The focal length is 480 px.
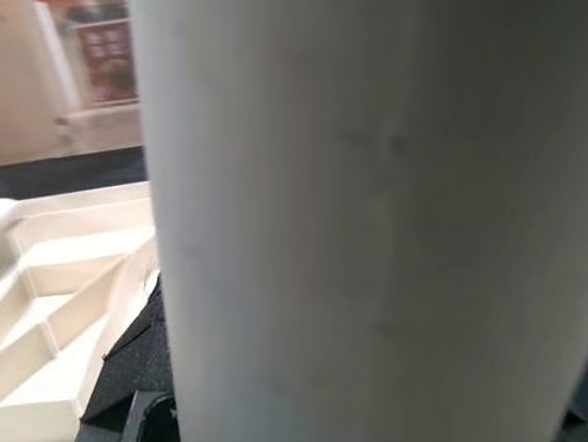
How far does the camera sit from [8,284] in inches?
15.32

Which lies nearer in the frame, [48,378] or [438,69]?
[438,69]

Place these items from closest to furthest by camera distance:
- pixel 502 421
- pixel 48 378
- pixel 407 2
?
pixel 407 2, pixel 502 421, pixel 48 378

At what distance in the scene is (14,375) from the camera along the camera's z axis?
0.31 meters

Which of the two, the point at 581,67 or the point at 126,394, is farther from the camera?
the point at 126,394

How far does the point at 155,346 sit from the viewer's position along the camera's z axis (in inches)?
2.74

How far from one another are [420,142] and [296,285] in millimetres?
18

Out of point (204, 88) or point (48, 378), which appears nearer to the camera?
point (204, 88)

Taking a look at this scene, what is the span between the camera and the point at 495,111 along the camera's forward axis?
0.132 ft

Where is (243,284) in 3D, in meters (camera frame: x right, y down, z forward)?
(-0.005, 0.006, 0.050)

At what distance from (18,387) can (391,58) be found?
34.9 cm

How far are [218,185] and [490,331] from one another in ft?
0.10

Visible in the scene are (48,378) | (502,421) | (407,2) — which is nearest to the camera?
(407,2)

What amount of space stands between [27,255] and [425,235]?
1.532ft

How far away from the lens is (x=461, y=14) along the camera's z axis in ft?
0.12

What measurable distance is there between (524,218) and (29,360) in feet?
1.15

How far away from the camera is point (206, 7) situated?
0.129 ft

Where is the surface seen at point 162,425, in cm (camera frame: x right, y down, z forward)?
(-1.7, 2.6, 6.2)

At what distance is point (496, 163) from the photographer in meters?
0.04

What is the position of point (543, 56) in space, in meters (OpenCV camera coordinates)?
(0.020, -0.013, 0.039)

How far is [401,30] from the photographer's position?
0.122 feet

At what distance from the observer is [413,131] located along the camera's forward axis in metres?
0.04

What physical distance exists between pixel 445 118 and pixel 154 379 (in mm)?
49
